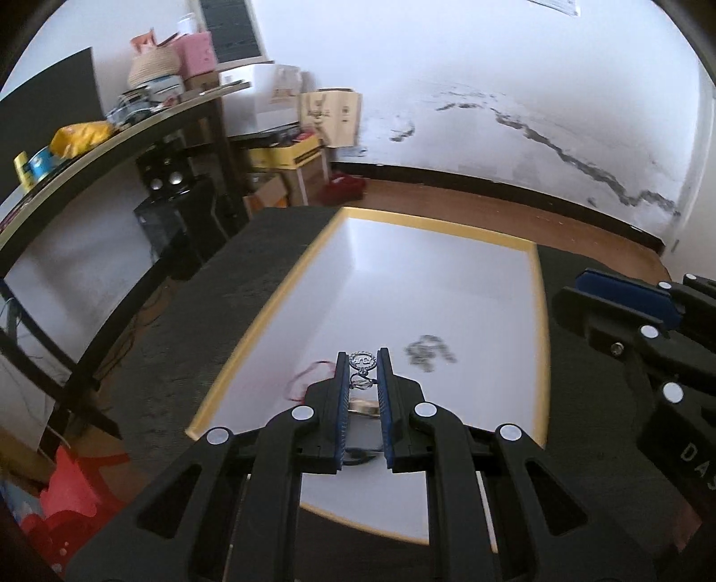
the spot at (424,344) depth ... 12.6 inches
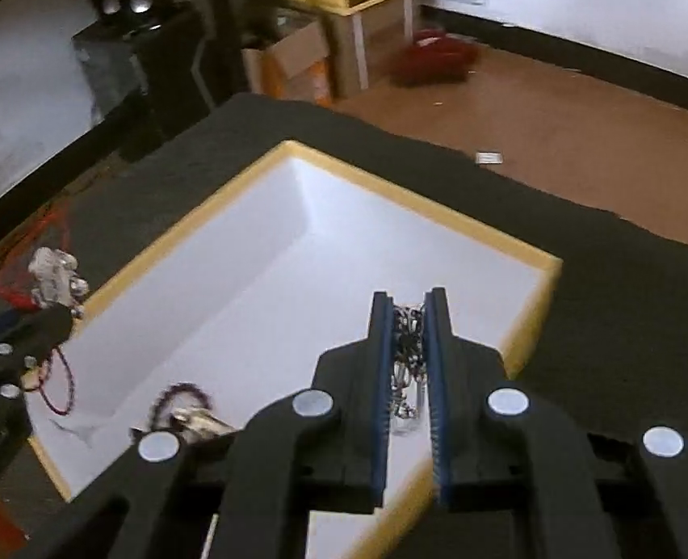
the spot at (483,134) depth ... 49.6 inches
